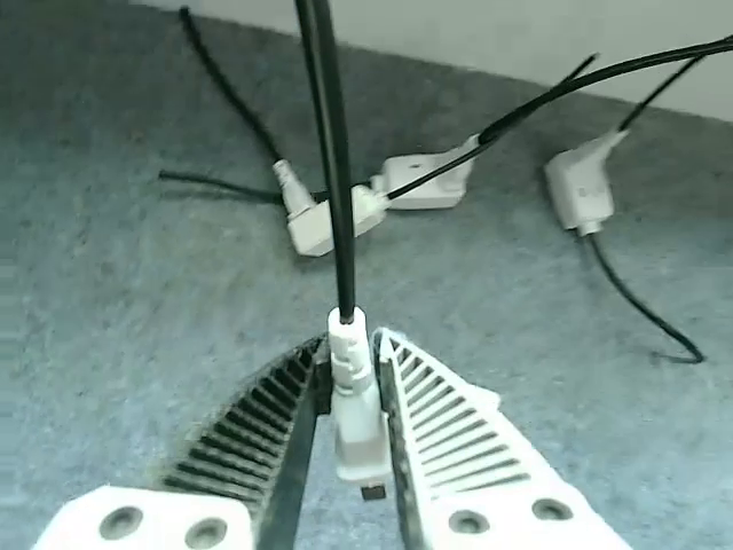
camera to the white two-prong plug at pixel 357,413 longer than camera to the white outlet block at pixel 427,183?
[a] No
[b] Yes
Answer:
[a]
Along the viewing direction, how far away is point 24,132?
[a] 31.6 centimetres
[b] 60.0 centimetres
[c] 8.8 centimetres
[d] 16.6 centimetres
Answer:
[a]
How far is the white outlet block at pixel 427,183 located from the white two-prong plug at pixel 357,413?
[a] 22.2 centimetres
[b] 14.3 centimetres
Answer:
[a]
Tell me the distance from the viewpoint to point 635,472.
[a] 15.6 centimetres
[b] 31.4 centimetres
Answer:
[b]
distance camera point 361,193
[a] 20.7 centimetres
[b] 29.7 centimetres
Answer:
[b]
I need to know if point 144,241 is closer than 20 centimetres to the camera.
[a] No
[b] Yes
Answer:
[a]
